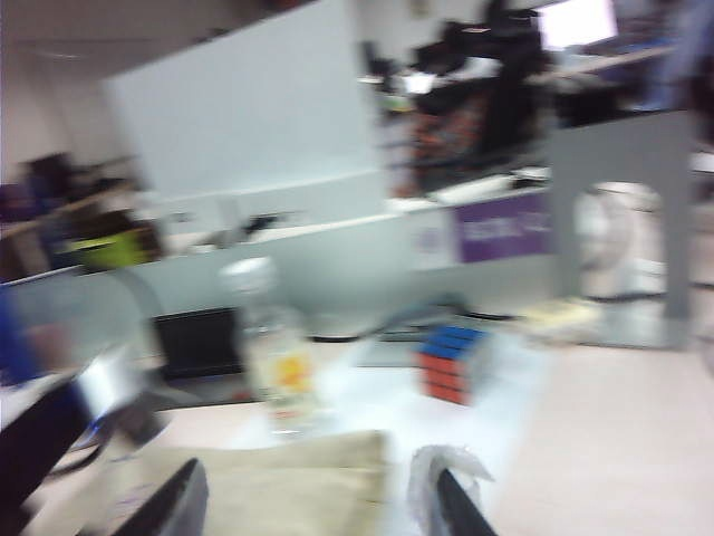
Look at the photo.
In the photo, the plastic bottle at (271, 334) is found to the left of the gripper.
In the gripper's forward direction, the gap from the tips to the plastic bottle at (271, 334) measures 34 cm.
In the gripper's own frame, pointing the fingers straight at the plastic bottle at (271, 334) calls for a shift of 9 cm left and 25 cm down.
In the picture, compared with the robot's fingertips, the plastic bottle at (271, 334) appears higher.
